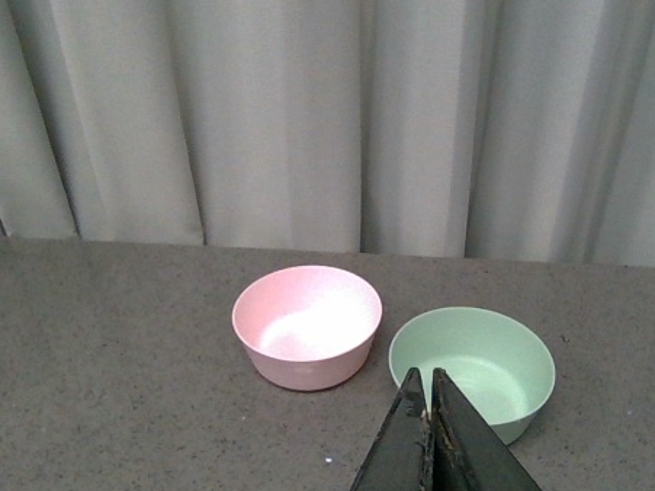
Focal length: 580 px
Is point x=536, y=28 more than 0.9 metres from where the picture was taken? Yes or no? No.
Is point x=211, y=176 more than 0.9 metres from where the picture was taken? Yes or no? No.
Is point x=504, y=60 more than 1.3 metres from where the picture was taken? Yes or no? No.
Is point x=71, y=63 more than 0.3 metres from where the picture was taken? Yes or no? Yes.
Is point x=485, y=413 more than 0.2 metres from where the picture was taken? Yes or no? Yes.
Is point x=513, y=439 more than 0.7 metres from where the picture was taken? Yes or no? No.
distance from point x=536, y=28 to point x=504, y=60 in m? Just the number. 0.039
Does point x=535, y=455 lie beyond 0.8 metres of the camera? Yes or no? No.
